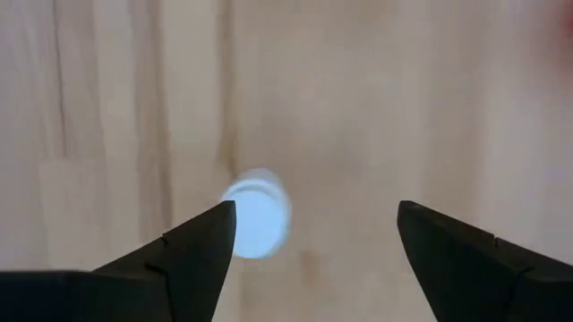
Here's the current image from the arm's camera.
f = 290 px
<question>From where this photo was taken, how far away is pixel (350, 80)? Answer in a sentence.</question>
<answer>It's roughly 204 millimeters from the lens.</answer>
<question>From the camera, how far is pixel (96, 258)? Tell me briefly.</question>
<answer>Approximately 212 millimeters.</answer>
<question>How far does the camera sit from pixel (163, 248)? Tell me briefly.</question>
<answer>Somewhere near 68 millimeters.</answer>
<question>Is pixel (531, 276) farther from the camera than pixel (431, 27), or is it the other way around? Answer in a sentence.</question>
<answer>That's pixel (431, 27).</answer>
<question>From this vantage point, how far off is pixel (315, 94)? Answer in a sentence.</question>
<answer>Pixel (315, 94) sits about 204 millimeters away.</answer>
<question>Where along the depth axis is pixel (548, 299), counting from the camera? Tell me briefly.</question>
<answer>51 millimeters, roughly.</answer>
